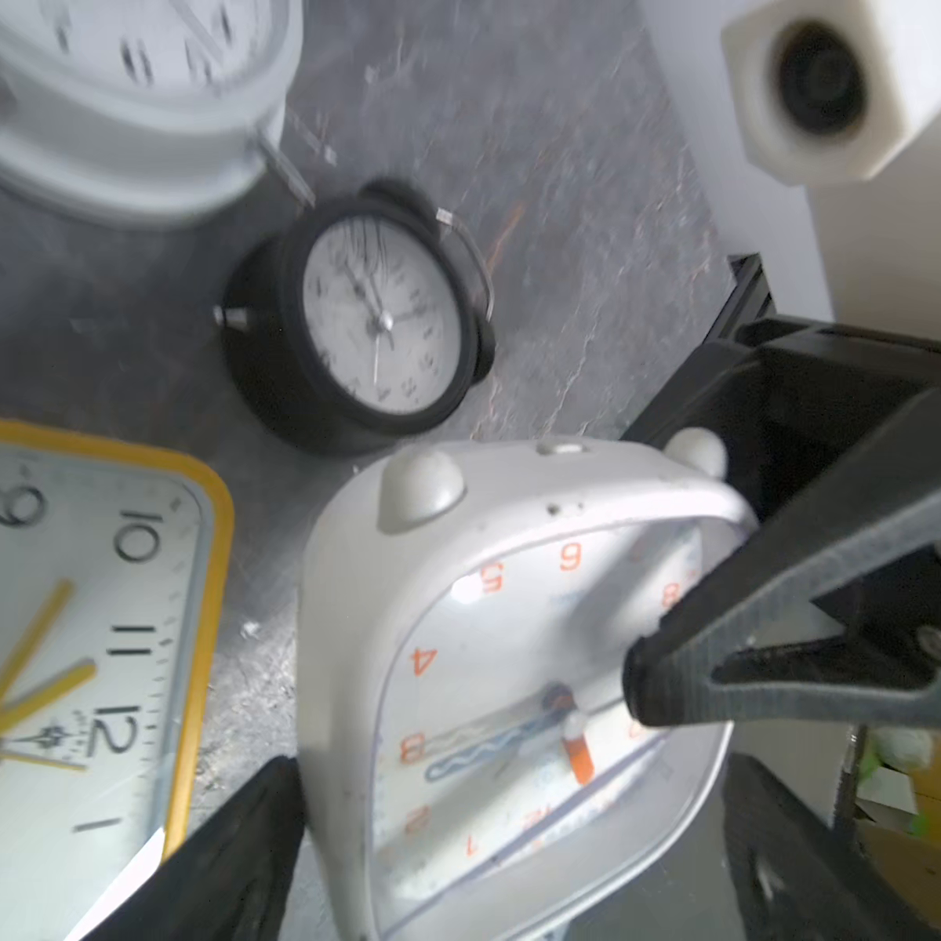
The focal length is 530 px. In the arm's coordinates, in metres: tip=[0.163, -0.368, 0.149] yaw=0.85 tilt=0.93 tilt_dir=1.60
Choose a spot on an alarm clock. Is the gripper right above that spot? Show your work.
Alarm clock: at (459, 795)
Where the gripper would land: (496, 764)
Error right in the picture ≈ -0.006 m
Error up in the picture ≈ -0.004 m
Picture right, in the arm's axes = (cos(yaw), sin(yaw)) = (cos(0.85), sin(0.85)) = (0.660, 0.751)
Picture up, in the arm's axes = (-sin(yaw), cos(yaw)) = (-0.751, 0.660)
Move = error right × picture right + error up × picture up = -0.006 × (0.660, 0.751) + (-0.004) × (-0.751, 0.660) = (-0.001, -0.007) m
Goal = tip + move = (0.163, -0.368) + (-0.001, -0.007) = (0.162, -0.375) m
Length of the move = √((-0.001)² + (-0.007)²) = 0.007 m
Lined up (within 0.02 m)? 0.007 < 0.02, so yes
